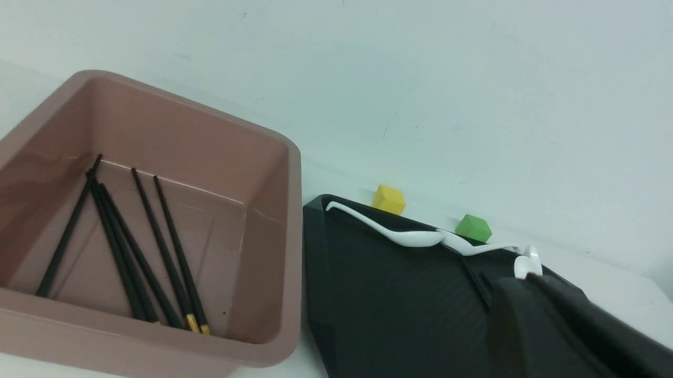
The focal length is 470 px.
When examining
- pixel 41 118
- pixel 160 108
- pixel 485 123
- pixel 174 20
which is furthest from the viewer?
pixel 485 123

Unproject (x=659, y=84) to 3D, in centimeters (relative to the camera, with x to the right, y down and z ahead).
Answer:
(45.7, -15.8, 68.0)

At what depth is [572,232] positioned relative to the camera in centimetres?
84.3

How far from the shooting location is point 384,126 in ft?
2.268

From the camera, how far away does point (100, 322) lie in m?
0.268

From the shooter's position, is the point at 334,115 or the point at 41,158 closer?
the point at 41,158

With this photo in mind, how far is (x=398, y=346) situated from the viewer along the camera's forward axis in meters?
0.477

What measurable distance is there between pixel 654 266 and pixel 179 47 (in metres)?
0.913

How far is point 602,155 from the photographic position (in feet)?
2.456

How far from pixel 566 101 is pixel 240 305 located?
0.546m

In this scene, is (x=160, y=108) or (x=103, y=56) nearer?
(x=160, y=108)

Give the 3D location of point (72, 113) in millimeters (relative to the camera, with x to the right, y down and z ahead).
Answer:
(-236, -72, 423)

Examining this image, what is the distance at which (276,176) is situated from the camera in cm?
50.4

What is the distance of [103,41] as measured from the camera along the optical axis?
0.590 meters

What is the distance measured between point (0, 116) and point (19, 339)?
0.313 meters

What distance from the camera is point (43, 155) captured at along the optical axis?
0.382m

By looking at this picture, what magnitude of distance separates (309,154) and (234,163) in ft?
0.648

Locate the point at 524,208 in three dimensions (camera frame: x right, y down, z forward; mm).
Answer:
(314, 22, 805)

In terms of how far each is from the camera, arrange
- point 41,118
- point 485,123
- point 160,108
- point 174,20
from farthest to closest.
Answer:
point 485,123
point 174,20
point 160,108
point 41,118

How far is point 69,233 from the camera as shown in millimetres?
414

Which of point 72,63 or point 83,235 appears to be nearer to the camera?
point 83,235

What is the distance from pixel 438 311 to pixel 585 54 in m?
0.404
